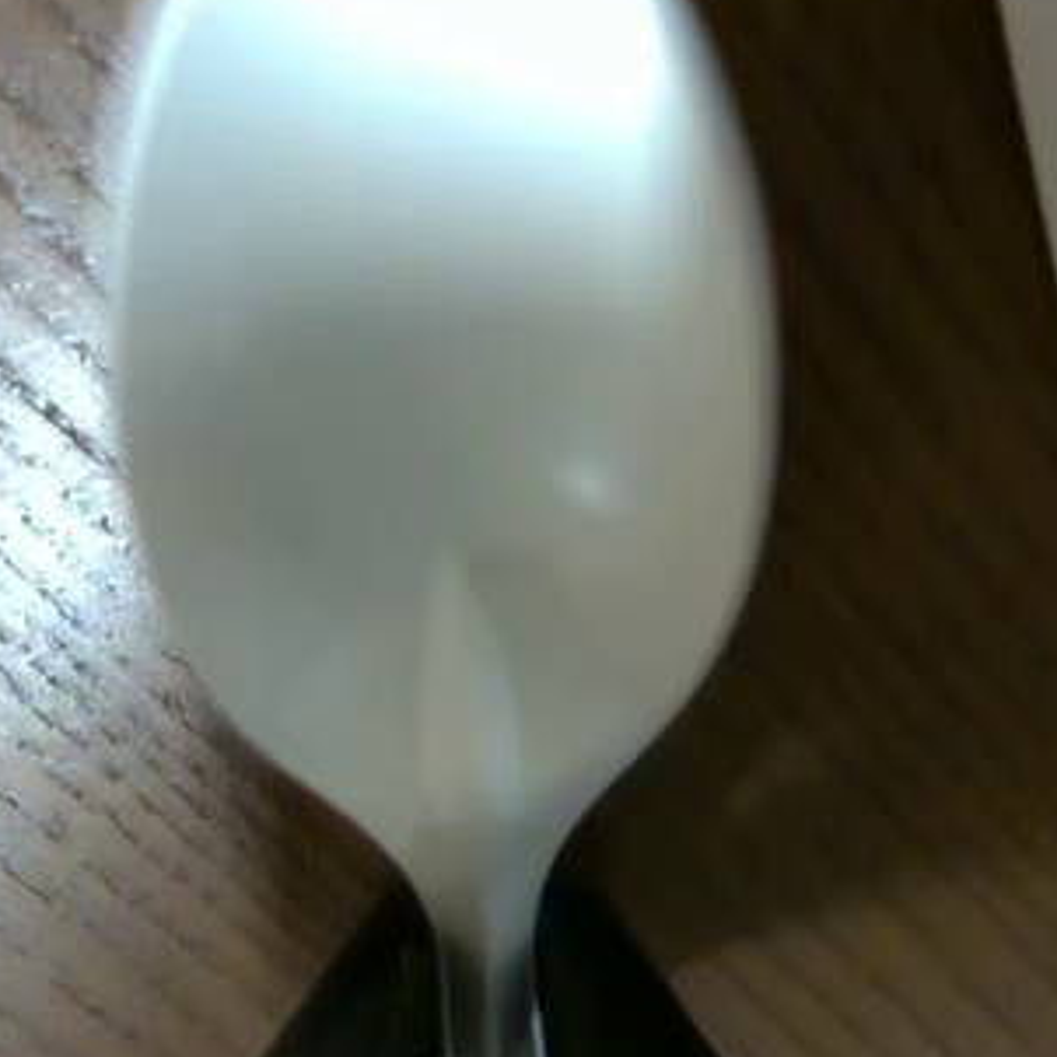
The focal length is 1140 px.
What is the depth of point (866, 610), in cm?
8.4
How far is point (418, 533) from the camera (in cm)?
7.6
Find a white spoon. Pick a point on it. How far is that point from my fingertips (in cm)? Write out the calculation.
Where the fingertips would meet: at (467, 954), depth ~ 9.5 cm
White spoon: at (449, 358), depth ~ 7.2 cm
Forward = object depth - fingertip depth = 7.2 - 9.5 = -2.3 cm
Right of the fingertips ~ -0.1 cm
Down from the fingertips ~ -4.6 cm
Total distance = sqrt(forward**2 + right**2 + down**2) = sqrt((-2.3)**2 + (-0.1)**2 + (-4.6)**2) = 5.1 cm
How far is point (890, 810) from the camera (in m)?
0.09
